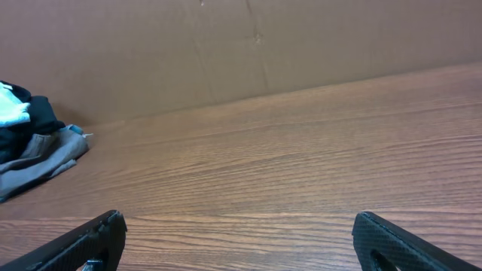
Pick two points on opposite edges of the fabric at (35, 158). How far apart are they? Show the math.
True size ≈ 8.6 cm
Endpoints: (28, 144), (47, 179)
Apparent size = sqrt((47 - 28)^2 + (179 - 144)^2) = 40 px
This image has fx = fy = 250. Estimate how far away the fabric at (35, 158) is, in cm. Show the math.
Depth = focal length * true size / apparent size = 250 * 8.6 / 40 = 53.8 cm
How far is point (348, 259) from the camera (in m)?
0.238
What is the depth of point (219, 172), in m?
0.411
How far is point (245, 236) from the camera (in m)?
0.290
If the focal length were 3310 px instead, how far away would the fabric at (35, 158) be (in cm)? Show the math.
Depth = focal length * true size / apparent size = 3310 * 8.6 / 40 = 711.6 cm
